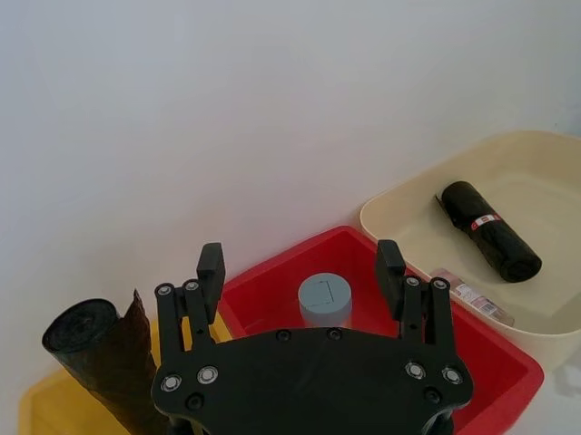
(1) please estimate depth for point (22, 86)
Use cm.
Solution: 24.3cm
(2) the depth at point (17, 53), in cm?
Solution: 23.5cm
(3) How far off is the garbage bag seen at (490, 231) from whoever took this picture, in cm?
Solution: 43.4cm
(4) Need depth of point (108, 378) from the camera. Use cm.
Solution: 24.1cm
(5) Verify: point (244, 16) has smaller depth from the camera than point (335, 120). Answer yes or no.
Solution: yes
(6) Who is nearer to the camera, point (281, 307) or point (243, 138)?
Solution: point (243, 138)
